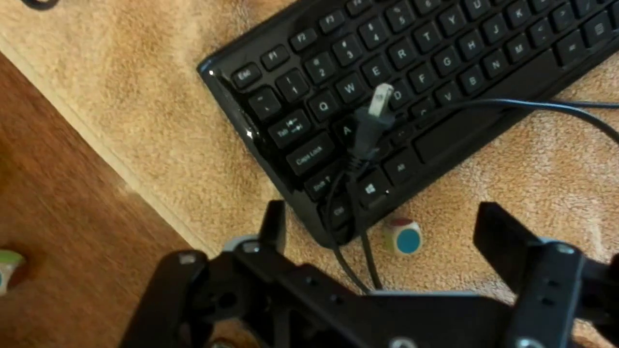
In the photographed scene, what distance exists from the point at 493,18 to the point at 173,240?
24.2 centimetres

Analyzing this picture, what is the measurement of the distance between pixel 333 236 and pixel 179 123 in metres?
0.116

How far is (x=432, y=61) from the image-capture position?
0.215 meters

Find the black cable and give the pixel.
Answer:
(369,133)

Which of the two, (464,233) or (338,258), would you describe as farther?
(464,233)

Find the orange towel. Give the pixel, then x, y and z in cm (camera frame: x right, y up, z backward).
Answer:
(546, 164), at (16.8, 0.8, -25.4)

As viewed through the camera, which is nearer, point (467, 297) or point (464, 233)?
point (467, 297)

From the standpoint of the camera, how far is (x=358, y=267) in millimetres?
237

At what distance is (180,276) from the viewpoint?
0.323 ft

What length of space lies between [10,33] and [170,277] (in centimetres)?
19.3

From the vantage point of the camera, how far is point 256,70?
193 millimetres

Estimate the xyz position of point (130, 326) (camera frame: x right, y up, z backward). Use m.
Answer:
(-0.042, -0.035, -0.082)

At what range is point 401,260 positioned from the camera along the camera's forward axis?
24.3 centimetres

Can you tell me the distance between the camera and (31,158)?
20.7 cm

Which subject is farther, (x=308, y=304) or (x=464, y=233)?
(x=464, y=233)

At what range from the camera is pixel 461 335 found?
81 millimetres

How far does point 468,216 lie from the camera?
24.7cm

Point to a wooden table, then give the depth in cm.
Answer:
(87, 208), 21.4 cm

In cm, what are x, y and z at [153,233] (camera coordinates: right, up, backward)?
(-9.9, -3.6, -22.2)

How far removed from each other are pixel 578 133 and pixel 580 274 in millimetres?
206
